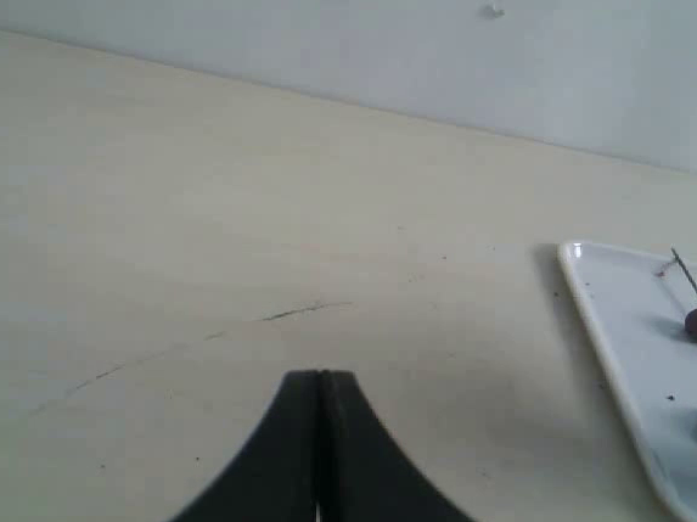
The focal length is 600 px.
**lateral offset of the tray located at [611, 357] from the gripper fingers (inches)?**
right 8

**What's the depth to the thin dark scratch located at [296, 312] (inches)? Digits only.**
16

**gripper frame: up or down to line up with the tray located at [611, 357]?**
down

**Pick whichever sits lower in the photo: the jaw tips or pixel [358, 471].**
pixel [358, 471]

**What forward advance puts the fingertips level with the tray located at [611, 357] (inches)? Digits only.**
11

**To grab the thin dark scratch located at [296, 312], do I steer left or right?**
left

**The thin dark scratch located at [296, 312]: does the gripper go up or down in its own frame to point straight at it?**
down

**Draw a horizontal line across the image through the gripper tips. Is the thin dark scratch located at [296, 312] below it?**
no

